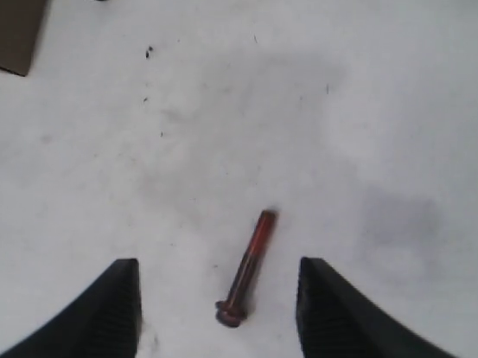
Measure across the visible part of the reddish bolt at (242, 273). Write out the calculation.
Actual size ≈ 6.7 cm
Opposite edges: (226, 326), (262, 211)
Size in the image = √((262 - 226)² + (326 - 211)²) = 121 px
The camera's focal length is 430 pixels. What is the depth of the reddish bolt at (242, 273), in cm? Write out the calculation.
Depth = focal length · actual size / size in the image = 430 · 6.7 / 121 = 23.8 cm
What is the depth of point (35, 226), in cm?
33.8
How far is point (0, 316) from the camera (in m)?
0.349
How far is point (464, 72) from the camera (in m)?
0.217
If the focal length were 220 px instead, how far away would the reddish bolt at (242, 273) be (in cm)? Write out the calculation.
Depth = focal length · actual size / size in the image = 220 · 6.7 / 121 = 12.2 cm
